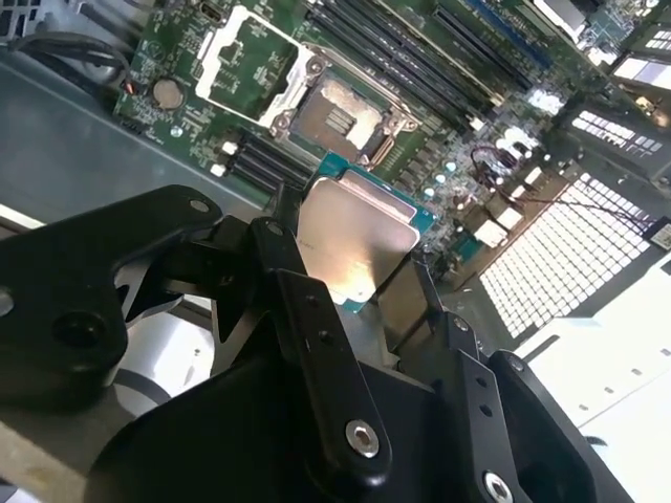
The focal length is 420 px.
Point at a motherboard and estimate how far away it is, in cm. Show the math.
Location: (253, 88)
Opposite edges: (127, 125), (552, 125)
Span in pixels = 552 − 127 = 425 px
True span ≈ 32.5 cm
Depth = focal length × true span / span in pixels = 420 × 32.5 / 425 = 32.1 cm
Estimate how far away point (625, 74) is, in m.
0.284
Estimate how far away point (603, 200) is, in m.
0.272
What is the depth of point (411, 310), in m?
0.134
